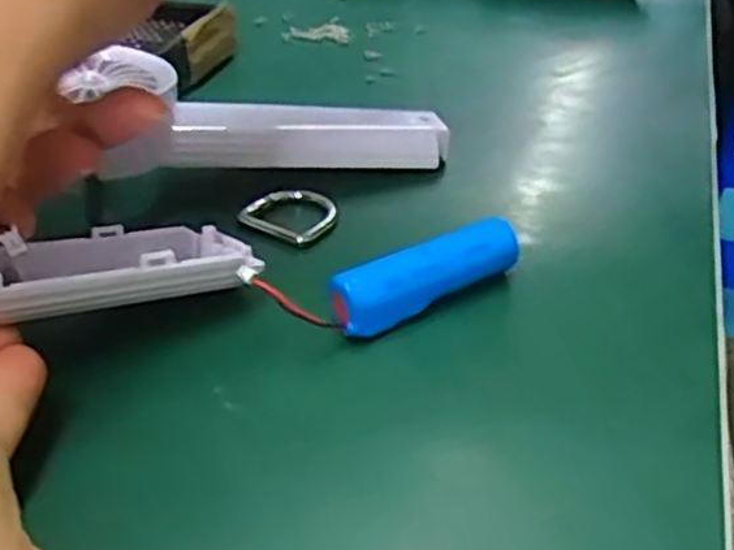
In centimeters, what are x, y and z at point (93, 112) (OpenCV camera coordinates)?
(-7.7, -4.6, 24.5)

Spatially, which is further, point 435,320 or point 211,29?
point 211,29

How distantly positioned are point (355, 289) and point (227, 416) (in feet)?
0.177

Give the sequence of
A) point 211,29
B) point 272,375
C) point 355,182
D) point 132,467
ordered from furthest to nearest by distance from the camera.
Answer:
point 211,29 > point 355,182 > point 272,375 > point 132,467

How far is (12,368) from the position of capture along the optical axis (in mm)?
221

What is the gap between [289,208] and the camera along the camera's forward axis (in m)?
0.339

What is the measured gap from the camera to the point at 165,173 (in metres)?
0.326

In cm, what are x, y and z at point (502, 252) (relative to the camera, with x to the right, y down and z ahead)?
(4.4, -0.7, 28.9)

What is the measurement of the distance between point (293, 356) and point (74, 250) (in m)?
0.080

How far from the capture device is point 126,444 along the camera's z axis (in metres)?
0.235

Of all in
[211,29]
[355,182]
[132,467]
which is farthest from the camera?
[211,29]

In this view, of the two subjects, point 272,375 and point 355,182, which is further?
point 355,182

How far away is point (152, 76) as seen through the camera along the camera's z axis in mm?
329

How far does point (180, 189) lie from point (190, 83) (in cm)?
12.5

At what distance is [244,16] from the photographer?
1.679ft

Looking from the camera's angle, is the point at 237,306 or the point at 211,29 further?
the point at 211,29

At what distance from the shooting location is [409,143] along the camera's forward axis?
0.359 metres

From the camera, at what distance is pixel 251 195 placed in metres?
0.337

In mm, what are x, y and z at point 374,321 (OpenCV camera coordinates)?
(2, 14, 268)

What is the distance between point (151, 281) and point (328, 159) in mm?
115

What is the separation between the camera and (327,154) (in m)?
0.349

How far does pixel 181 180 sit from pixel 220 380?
10.3 centimetres

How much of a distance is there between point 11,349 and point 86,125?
6.6cm
